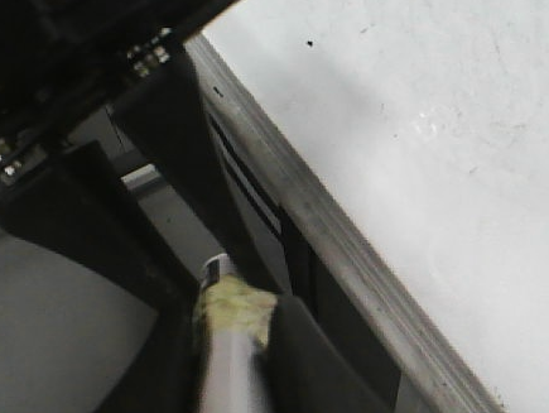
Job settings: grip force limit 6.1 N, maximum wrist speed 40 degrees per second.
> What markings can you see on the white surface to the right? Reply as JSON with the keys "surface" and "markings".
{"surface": "white", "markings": "small dark specks and faint scuffs"}
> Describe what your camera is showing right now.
Dark gripper fingers are around a pale, cylindrical object with a yellowish patch, next to the edge of a white tabletop with a grey floor below.
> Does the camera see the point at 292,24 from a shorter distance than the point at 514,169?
no
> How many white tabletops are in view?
There is one white tabletop in view.
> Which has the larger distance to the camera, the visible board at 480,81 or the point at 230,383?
the visible board
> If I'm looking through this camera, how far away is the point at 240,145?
about 28.9 centimeters
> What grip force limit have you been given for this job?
The grip force limit is 6.1 N.
